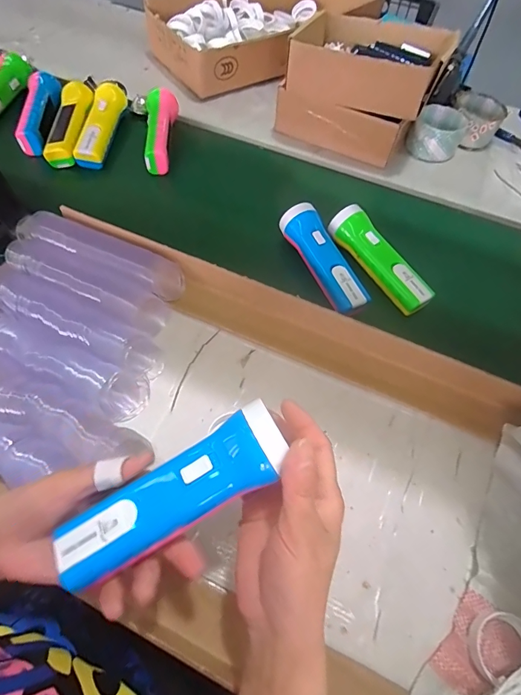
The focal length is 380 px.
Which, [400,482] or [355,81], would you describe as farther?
[355,81]

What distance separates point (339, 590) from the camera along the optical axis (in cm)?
34.2

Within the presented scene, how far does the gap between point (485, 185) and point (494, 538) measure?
1.682ft

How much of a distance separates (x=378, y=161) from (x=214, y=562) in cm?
60.3

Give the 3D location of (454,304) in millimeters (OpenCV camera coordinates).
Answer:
(278, -62, 551)

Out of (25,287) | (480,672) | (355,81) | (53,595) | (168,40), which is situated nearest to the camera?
(480,672)

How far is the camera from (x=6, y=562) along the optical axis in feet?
0.838

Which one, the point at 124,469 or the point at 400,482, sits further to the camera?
the point at 400,482

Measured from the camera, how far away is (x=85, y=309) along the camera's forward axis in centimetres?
43.1

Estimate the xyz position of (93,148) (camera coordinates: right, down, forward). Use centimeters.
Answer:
(-25.5, -30.3, 57.6)

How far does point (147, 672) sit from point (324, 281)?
1.412 ft

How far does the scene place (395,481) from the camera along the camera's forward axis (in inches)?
15.22

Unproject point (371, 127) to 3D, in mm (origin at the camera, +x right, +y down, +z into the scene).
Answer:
(168, -333, 575)

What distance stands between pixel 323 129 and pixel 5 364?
0.557 meters

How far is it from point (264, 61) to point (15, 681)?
2.783ft

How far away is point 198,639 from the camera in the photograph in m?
0.313

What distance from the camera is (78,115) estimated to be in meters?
0.602

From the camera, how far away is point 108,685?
276 mm

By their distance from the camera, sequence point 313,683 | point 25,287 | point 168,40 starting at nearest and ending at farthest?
point 313,683 < point 25,287 < point 168,40

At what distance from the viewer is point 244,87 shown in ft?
2.284

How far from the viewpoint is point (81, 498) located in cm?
25.4

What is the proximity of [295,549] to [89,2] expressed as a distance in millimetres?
1210

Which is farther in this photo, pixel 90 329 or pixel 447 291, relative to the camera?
pixel 447 291
